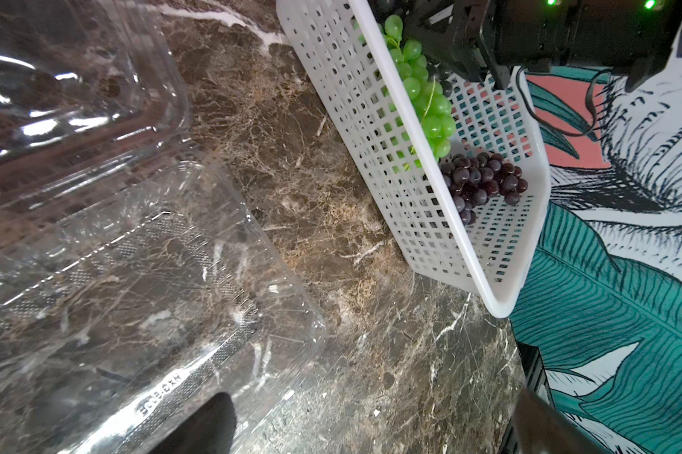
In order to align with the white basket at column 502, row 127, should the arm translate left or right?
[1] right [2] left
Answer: 1
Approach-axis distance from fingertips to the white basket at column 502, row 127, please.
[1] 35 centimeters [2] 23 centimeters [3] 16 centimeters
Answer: 1
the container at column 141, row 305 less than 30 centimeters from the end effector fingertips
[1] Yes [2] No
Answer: 1
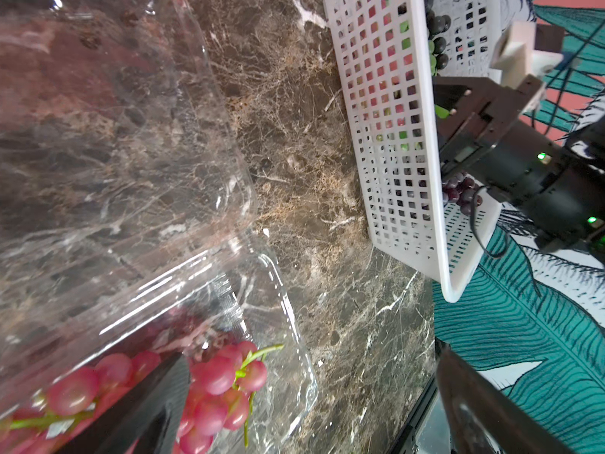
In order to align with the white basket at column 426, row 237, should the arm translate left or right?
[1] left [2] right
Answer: 2
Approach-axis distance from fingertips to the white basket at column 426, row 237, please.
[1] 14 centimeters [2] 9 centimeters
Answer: 1
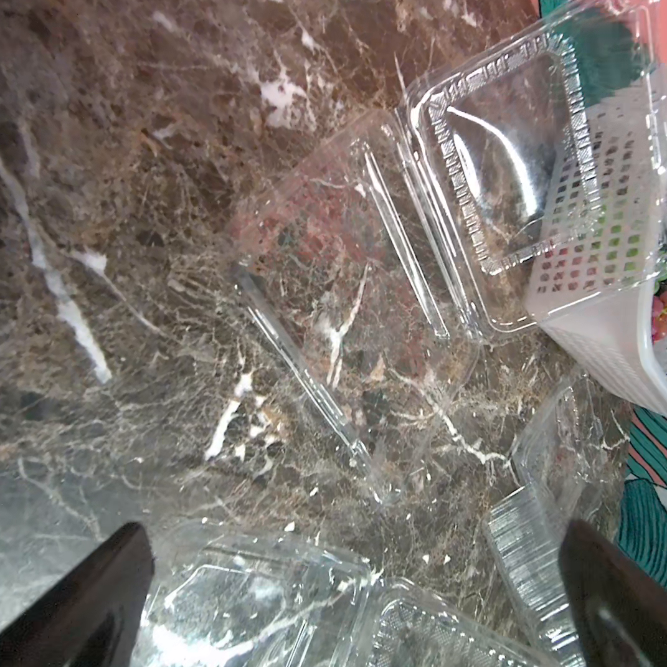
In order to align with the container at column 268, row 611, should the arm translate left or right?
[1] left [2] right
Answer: 1
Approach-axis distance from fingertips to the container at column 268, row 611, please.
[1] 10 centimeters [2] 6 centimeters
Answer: 2
